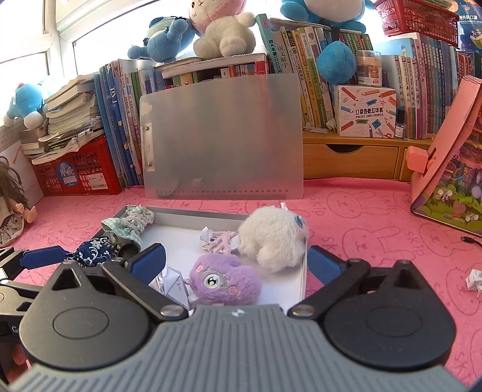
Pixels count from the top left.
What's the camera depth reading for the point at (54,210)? 44.3 cm.
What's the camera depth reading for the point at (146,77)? 38.8 cm.
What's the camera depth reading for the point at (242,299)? 19.6 cm.
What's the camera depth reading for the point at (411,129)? 33.6 cm.
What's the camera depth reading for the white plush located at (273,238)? 23.7 cm.
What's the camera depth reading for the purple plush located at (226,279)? 20.8 cm.
